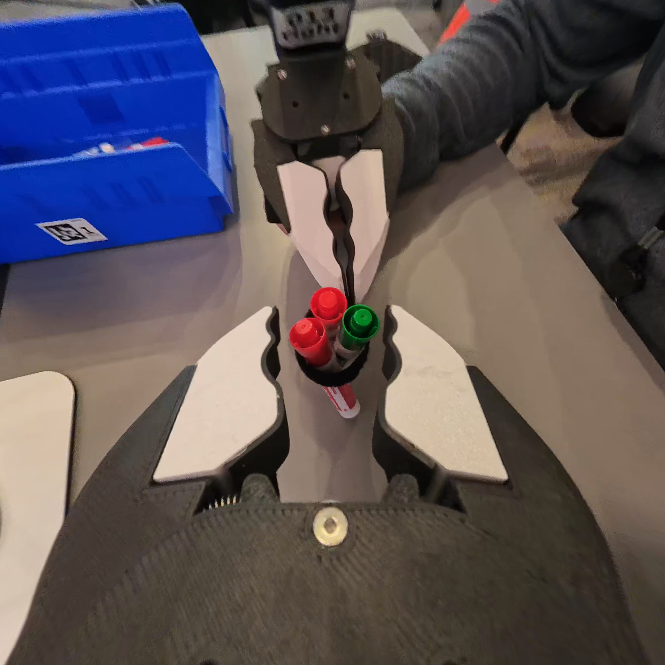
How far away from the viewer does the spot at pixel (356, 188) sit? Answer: Depth: 16.7 cm.
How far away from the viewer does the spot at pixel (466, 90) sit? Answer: Depth: 27.9 cm.
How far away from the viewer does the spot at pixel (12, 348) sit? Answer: Depth: 25.4 cm.
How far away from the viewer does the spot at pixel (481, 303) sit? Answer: Depth: 26.8 cm.
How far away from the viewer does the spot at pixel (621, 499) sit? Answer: Depth: 20.7 cm.
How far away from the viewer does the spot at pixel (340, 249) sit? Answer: Depth: 28.9 cm.
